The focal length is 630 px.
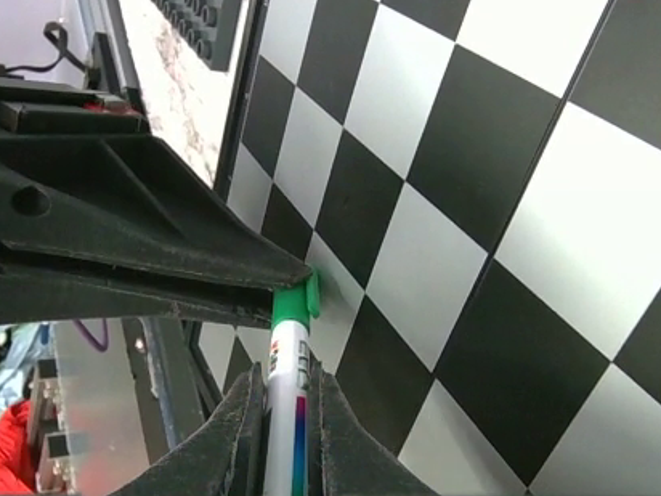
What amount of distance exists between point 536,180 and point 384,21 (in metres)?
0.07

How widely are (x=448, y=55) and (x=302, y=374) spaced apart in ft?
0.27

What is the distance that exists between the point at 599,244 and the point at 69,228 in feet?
0.43

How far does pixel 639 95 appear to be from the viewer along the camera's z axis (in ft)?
0.37

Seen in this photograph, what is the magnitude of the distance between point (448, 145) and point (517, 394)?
6.0cm

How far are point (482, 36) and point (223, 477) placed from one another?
109mm

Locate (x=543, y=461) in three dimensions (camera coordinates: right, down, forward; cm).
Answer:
(4.4, 4.4, 12.7)

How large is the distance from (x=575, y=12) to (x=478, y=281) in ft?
0.19

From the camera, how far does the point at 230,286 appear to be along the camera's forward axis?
0.661 feet

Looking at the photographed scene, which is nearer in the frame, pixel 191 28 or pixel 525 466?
pixel 525 466

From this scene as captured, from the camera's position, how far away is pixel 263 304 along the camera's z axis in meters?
0.20

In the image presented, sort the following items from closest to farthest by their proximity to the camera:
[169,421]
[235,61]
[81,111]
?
1. [81,111]
2. [235,61]
3. [169,421]

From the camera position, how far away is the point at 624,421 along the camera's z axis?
11.2 cm

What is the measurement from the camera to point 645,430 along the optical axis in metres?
0.11

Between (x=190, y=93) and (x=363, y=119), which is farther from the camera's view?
(x=190, y=93)

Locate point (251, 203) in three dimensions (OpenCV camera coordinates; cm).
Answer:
(-3.2, -1.7, 25.2)

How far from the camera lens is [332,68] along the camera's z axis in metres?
0.20

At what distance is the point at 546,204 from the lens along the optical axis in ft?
0.42

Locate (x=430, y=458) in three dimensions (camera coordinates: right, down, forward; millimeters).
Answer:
(26, 54, 158)

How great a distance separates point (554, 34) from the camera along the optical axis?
0.418ft

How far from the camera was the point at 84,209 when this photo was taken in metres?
0.17

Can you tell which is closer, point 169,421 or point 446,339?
point 446,339

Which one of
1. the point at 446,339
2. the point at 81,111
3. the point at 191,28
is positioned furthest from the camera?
the point at 191,28
